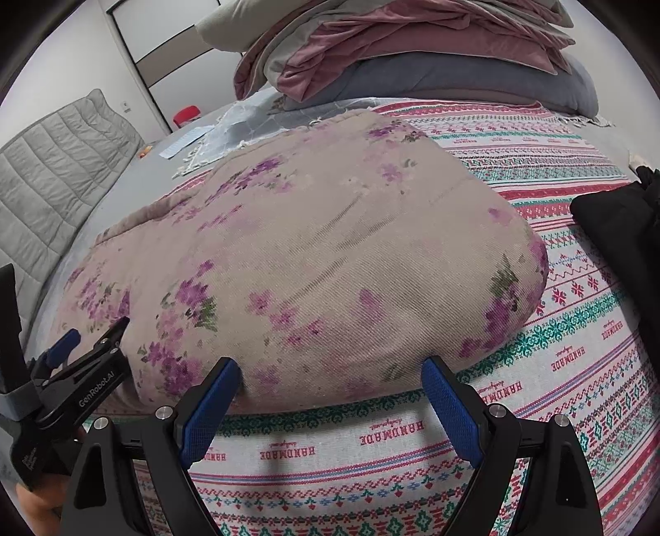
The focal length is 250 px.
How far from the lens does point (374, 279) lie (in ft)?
0.403

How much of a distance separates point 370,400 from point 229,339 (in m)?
0.103

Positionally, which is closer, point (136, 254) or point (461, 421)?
point (461, 421)

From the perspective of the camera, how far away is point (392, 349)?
11.3cm

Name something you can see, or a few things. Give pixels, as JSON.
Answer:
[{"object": "striped woven spread", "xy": [556, 330]}, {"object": "dark black cloth", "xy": [611, 231]}]

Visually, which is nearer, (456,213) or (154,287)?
(456,213)

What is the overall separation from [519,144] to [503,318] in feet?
1.218

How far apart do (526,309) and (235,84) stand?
692 millimetres

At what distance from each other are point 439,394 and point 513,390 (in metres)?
0.096

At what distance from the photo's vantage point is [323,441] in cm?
15.2

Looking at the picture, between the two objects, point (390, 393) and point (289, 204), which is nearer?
point (390, 393)

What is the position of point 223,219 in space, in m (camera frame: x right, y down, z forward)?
(-0.083, -0.053, 0.179)

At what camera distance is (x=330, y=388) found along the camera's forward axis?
0.117m

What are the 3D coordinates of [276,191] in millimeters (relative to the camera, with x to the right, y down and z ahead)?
(-42, -74, 180)

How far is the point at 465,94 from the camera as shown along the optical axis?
0.403 m

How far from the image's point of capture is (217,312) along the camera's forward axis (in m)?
0.129

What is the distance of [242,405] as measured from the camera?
0.409 ft

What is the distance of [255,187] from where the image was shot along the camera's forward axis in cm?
19.6
